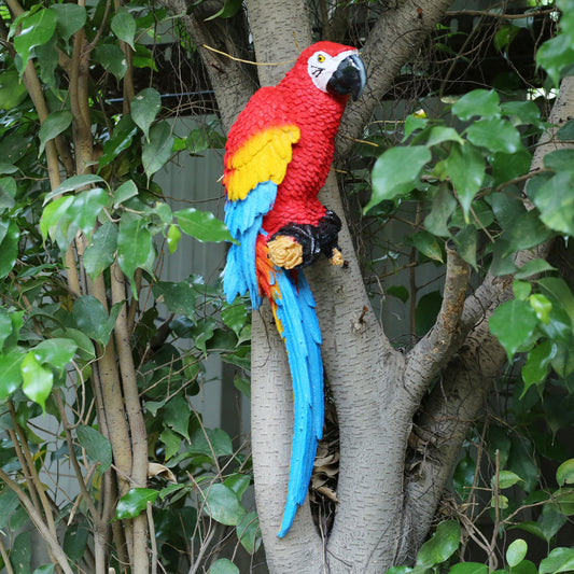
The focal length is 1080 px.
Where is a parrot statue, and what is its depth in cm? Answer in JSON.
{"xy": [288, 223], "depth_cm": 99.9}
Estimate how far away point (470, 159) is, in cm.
79.2
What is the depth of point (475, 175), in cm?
78.6
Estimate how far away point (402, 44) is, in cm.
107.8
